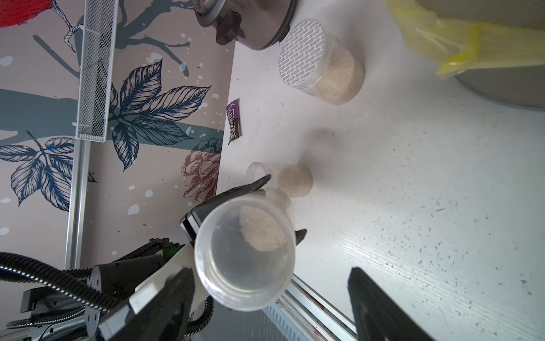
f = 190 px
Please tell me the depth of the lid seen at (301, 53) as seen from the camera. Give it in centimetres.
Relative to the camera, the lid seen at (301, 53) sits at a depth of 26.8 cm.
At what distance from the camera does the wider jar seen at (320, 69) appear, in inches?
From the viewpoint of this photo, the wider jar seen at (320, 69) is 10.1 in away.
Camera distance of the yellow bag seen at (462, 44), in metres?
From the lens, the yellow bag seen at (462, 44) is about 0.109 m away.
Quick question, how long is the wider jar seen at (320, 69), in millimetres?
Along its longest axis, the wider jar seen at (320, 69) measures 142 mm.
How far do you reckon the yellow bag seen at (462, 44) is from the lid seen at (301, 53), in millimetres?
The lid seen at (301, 53) lies at a distance from the yellow bag seen at (462, 44) of about 192 mm.
